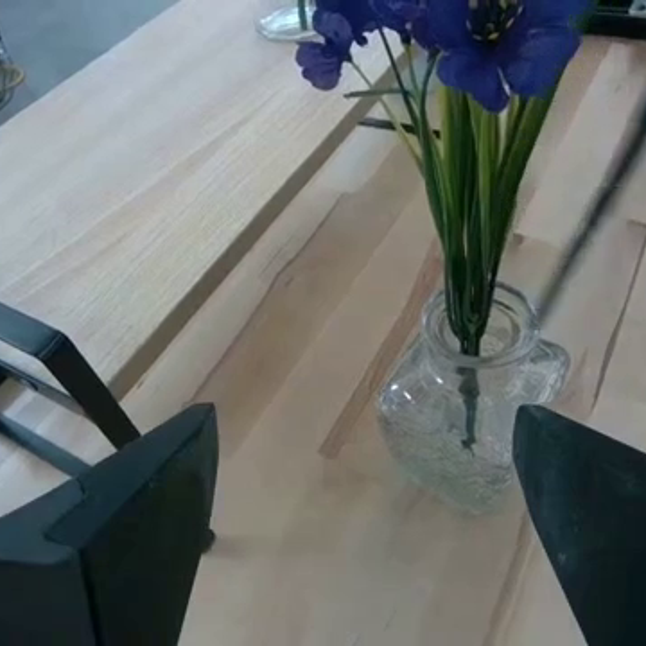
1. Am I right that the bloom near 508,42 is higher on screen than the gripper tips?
yes
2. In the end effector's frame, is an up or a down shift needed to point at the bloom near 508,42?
up
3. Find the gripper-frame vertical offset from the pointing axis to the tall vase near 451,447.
down 7.4 cm
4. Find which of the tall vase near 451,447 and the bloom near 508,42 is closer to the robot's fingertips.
bloom
